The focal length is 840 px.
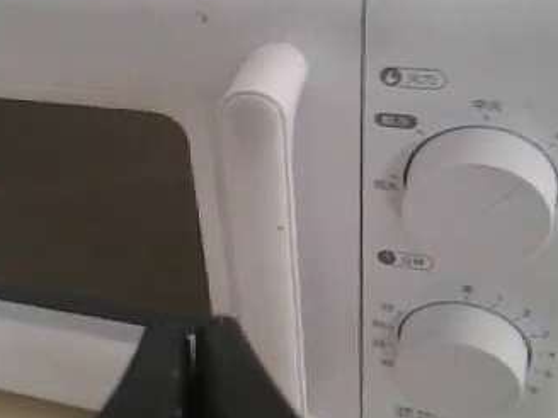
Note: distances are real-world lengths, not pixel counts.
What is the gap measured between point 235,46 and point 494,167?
0.281 ft

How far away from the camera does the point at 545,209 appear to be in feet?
0.838

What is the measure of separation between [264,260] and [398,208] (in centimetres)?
5.0

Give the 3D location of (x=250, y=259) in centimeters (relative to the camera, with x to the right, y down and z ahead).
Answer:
(-0.9, 1.6, 27.7)

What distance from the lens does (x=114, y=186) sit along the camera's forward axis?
12.74 inches

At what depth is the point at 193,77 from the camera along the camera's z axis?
0.274m

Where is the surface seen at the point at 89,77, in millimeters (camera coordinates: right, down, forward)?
(-66, -46, 285)

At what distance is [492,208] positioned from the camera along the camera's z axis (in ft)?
0.853

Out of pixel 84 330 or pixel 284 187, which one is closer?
pixel 284 187

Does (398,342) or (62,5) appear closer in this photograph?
(62,5)

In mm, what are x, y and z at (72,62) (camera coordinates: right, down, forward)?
(-71, -51, 282)

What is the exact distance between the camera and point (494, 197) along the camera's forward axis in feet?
0.845

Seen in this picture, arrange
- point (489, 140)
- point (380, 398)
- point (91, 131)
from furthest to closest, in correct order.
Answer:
point (380, 398) > point (91, 131) > point (489, 140)

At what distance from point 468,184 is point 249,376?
0.170 m

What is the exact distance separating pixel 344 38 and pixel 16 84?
123 mm

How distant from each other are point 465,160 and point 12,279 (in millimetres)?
230

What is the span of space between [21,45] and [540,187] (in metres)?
0.174

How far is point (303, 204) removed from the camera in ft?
0.975

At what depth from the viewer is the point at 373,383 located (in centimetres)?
34.8

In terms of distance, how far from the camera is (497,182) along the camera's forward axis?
0.254m

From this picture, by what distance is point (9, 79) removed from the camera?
11.56 inches

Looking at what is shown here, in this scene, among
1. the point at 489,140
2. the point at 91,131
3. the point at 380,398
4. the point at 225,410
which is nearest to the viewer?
the point at 225,410

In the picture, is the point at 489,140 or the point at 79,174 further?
the point at 79,174
